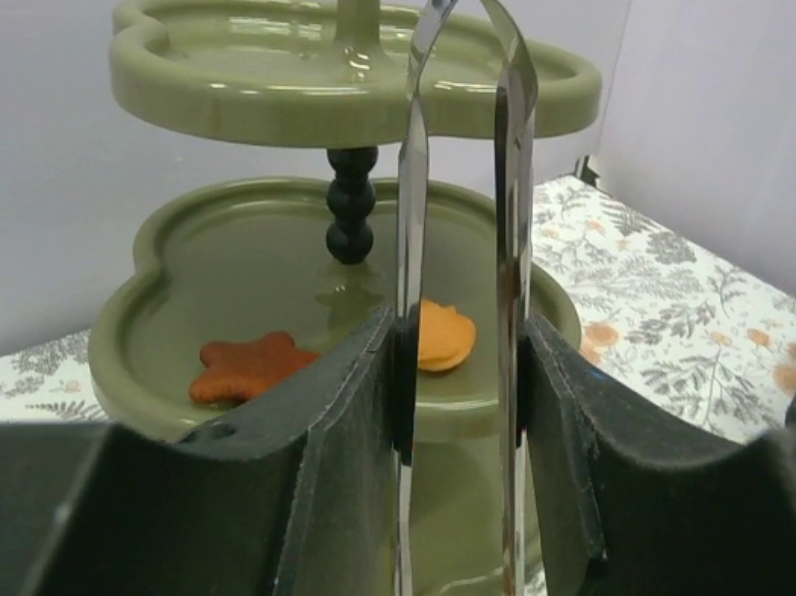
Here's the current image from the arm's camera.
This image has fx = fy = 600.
The along-axis distance from the fingertips to the brown star at (x=241, y=371) works out to 0.9 inches.
The TCP must translate sideways to align with the brown star at (x=241, y=371), by 3.2 inches to the left.
